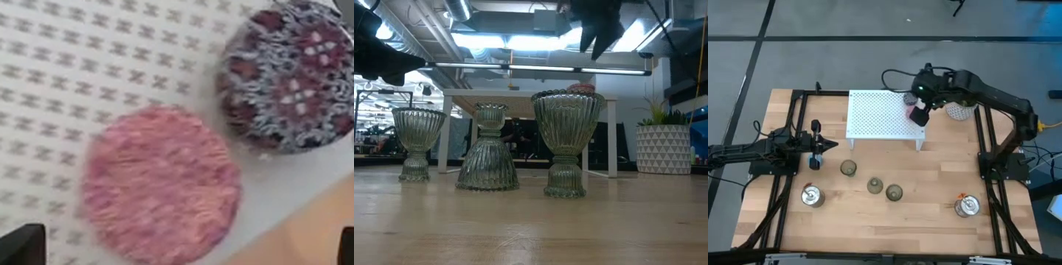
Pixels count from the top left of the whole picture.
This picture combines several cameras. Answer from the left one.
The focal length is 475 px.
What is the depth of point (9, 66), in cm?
21.8
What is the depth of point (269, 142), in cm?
19.5
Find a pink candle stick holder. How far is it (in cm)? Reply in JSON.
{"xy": [161, 186], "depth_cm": 17.8}
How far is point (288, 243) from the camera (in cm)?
38.4
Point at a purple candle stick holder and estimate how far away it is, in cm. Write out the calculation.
Position in the image: (297, 75)
Edge pixels: (263, 9), (321, 145)
Apparent size = sqrt((321 - 263)**2 + (145 - 9)**2) = 148 px
True size ~ 6.0 cm
Distance = focal length * true size / apparent size = 475 * 6.0 / 148 = 19.3 cm
